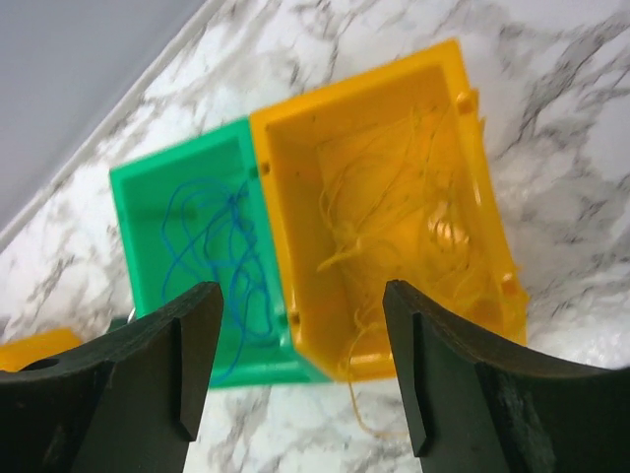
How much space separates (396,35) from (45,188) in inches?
15.90

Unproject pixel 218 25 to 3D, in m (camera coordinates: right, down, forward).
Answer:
(-0.086, -0.184, 0.330)

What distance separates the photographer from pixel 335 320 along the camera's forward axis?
10.00 inches

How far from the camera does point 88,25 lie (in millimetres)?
305

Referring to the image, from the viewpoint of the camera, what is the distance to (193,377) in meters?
0.114

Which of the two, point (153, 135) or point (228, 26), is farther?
point (153, 135)

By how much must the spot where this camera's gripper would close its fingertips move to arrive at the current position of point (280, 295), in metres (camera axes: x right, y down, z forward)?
(-0.016, 0.013, 0.078)

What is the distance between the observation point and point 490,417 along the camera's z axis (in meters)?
0.060

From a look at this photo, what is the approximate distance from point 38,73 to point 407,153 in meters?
0.310

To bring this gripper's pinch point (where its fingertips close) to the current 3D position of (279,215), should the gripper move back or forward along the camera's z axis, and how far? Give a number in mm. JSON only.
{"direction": "forward", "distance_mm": 75}

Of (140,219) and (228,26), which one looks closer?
(140,219)

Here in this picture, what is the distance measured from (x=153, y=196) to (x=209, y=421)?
0.690ft

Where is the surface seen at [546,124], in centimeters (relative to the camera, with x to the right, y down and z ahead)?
(14.3, -7.1, 23.8)

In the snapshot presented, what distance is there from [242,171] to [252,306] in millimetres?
111

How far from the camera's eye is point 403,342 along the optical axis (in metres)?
0.123

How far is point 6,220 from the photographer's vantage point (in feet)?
1.493

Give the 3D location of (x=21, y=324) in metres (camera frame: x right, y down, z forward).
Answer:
(-0.355, 0.103, 0.457)

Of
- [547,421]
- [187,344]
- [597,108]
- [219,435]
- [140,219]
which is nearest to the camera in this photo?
[547,421]

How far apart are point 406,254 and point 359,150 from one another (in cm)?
8.2

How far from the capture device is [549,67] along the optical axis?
23.6cm

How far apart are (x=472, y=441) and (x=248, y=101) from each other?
0.307m

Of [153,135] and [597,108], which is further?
[153,135]

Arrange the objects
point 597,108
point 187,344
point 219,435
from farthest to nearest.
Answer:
1. point 219,435
2. point 597,108
3. point 187,344

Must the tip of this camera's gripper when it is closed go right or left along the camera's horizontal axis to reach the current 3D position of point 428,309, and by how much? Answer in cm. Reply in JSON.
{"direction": "right", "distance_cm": 3.7}

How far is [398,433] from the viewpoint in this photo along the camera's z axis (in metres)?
0.283

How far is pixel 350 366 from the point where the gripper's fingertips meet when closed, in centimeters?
11.8

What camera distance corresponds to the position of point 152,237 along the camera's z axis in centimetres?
28.8
